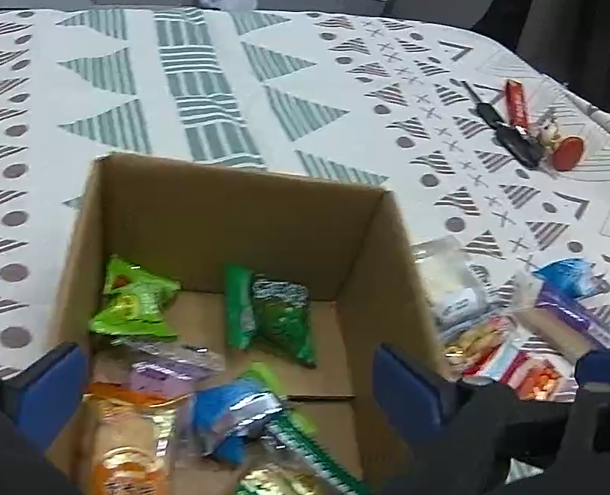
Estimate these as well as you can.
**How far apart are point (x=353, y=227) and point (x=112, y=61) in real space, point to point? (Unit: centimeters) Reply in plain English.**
The straight-line distance between point (x=353, y=227) and point (x=112, y=61) is 31.2 cm.

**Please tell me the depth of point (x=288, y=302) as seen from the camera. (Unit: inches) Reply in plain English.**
Point (x=288, y=302) has a depth from the camera of 12.0 in.

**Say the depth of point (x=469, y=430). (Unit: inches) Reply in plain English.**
In camera coordinates, point (x=469, y=430) has a depth of 3.3 in.

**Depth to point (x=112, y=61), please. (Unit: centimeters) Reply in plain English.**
The depth of point (x=112, y=61) is 48.0 cm.

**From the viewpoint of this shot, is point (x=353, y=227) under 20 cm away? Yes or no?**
No

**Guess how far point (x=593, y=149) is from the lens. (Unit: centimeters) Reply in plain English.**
Seen from the camera, point (x=593, y=149) lies at a depth of 56.5 cm.

